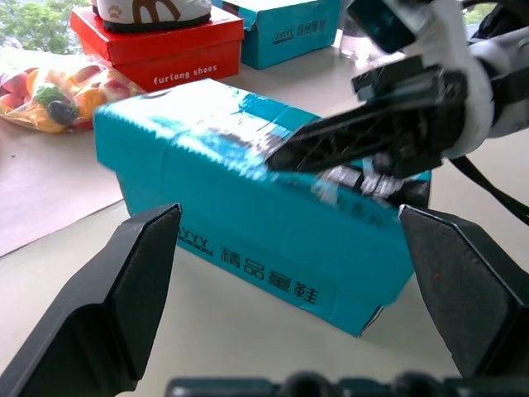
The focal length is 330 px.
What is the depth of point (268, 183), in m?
0.164
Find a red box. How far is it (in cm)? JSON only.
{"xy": [162, 59], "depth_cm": 37.7}
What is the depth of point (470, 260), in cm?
6.9
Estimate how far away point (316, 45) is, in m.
0.575
